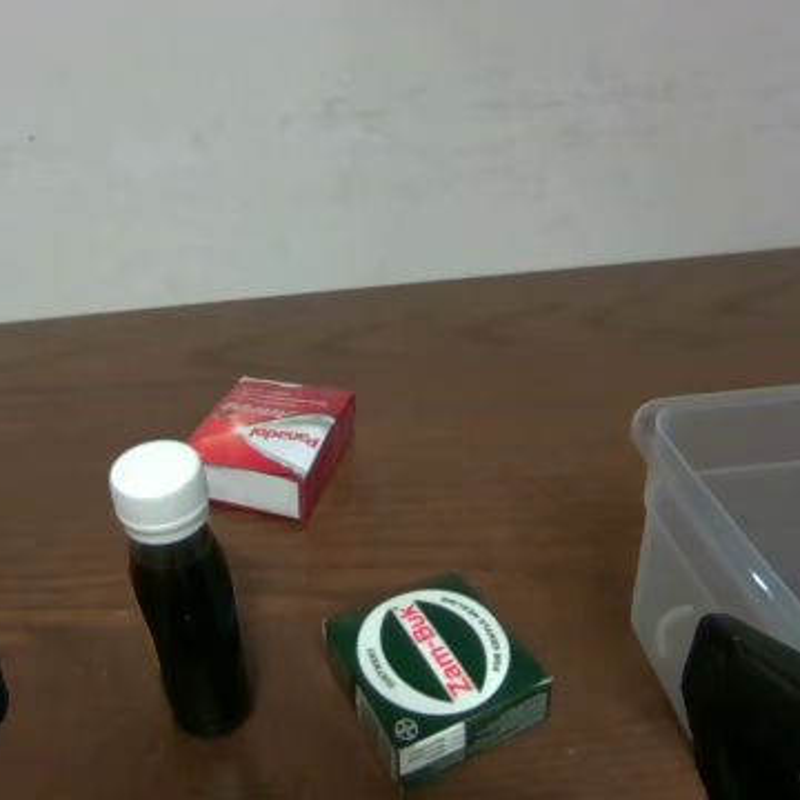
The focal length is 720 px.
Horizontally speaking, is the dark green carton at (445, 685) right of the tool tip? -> Yep
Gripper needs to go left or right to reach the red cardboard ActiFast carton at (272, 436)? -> left
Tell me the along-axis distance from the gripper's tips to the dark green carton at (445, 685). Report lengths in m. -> 0.111
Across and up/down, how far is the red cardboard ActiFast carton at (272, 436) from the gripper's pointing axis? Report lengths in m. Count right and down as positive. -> [-0.028, 0.110]
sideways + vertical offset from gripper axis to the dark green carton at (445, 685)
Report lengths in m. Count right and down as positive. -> [0.042, 0.127]
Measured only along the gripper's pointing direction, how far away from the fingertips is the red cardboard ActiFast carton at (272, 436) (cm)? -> 25.9
